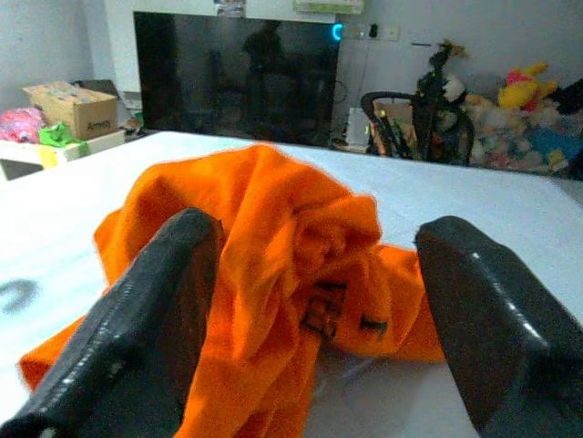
What margin of depth does the surface at (30,255) have over the surface at (475,246)? Measure in metres. Roughly is fine. Format: JSON
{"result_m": 0.25}
Say which is nearer to the lens: the surface at (544,256) or the surface at (174,286). Format: JSON
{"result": "surface at (174,286)"}
how far away is the surface at (175,403) from the camera in this shot
Measure in metres. Roughly is fine. Format: JSON
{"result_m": 0.07}
Find the depth of the surface at (31,244). Measure in metres. Roughly is fine. Format: JSON
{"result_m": 0.34}
At what distance from the camera does the surface at (473,292) appear? Measure in metres. Roughly is fine. Format: JSON
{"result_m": 0.07}
What's the 3D distance the surface at (174,286) to the surface at (544,256)? Measure in metres. Roughly is fine. Format: JSON
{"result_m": 0.45}
Give an estimate of the distance between the surface at (30,255) and the surface at (175,403). Measure in metres. Roughly is fine. Format: JSON
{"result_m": 0.33}
